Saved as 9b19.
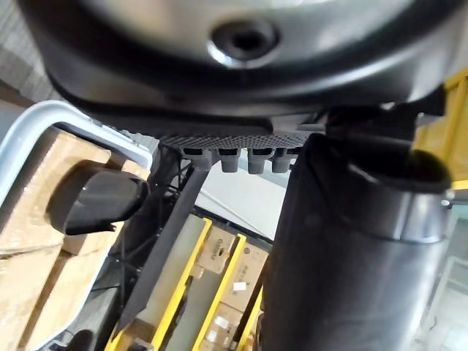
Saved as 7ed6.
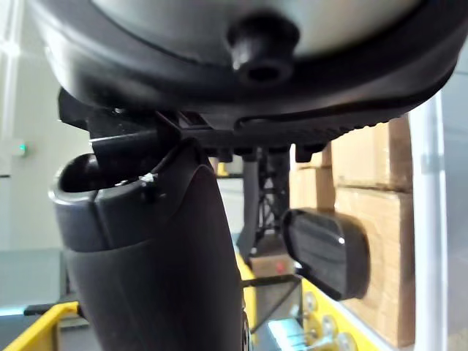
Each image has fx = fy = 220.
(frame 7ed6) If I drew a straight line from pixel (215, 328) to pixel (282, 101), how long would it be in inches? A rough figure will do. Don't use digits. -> Three inches
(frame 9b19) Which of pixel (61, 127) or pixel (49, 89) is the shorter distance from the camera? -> Pixel (61, 127)
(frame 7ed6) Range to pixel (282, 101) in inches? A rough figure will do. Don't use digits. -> Two inches
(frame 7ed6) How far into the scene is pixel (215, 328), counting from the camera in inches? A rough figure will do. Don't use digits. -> Three inches
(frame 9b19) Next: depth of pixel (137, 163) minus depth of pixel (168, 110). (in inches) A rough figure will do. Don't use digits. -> Twenty-one inches
